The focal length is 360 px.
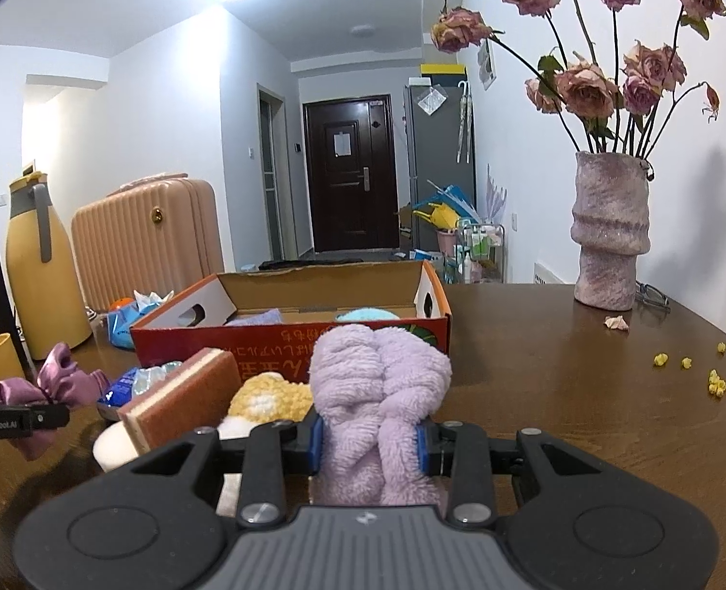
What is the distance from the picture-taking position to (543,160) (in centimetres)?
126.8

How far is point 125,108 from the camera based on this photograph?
8.257 feet

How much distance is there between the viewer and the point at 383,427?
0.354 feet

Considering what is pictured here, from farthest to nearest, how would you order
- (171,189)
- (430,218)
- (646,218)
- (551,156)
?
(430,218), (551,156), (171,189), (646,218)

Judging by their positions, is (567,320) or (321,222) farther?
(321,222)

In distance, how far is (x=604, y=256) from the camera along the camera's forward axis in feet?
1.50

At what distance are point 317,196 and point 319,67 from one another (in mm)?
1823

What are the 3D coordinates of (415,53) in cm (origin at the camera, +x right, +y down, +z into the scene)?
(64.6, -308.8, 380.1)

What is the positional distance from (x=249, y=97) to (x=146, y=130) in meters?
1.03

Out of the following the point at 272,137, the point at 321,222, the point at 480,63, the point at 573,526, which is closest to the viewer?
the point at 573,526

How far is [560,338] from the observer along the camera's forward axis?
0.40 m

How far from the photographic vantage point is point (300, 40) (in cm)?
337.5

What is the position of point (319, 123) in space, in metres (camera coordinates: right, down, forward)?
(-0.594, -2.358, 4.533)

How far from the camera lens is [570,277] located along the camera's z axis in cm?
110.6

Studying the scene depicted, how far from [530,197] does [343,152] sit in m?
3.63

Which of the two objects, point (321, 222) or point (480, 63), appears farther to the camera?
point (321, 222)

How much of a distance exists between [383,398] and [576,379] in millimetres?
287

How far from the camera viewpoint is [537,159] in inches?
52.42

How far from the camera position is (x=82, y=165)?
2.71 m

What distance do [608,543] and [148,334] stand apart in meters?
0.39

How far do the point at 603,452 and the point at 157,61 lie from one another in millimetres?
3729

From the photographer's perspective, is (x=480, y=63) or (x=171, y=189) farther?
(x=480, y=63)

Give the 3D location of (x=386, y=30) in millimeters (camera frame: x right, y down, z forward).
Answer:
(250, -2951, 3217)
